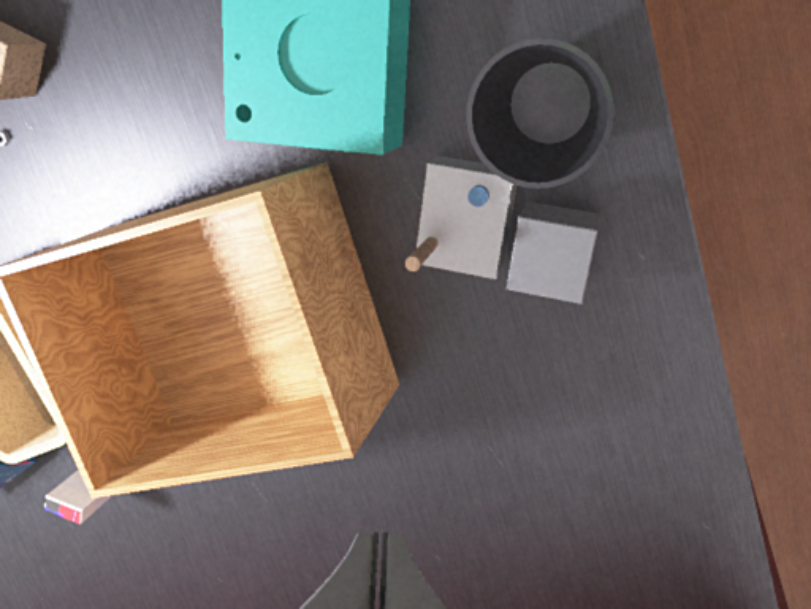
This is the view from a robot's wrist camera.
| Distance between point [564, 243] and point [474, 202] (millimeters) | 60 |
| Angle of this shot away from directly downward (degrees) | 24 |
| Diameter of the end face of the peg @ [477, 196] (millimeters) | 12 |
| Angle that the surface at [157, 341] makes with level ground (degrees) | 0 |
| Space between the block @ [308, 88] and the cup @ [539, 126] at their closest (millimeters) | 58 |
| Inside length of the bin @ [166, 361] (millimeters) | 191 |
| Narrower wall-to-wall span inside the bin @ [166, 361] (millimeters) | 157 |
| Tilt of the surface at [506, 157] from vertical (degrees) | 9 |
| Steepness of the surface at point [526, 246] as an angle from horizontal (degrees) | 0 |
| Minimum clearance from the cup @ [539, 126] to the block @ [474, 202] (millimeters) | 13 |
